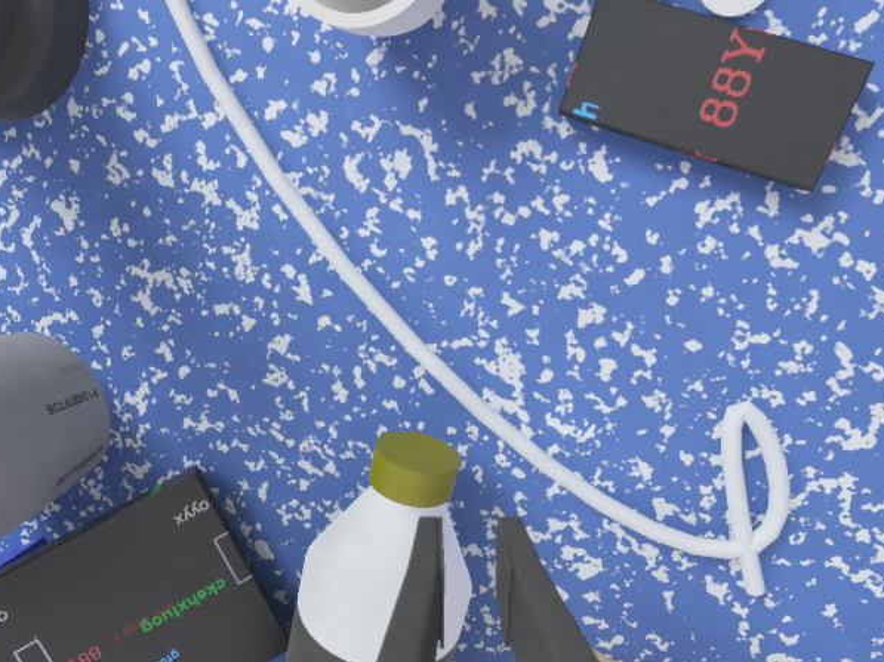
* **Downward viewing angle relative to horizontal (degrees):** 72
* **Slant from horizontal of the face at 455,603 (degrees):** 71
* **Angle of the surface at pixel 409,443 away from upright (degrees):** 0
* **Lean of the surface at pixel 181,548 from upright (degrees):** 56
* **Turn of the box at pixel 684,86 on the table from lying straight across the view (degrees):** 17
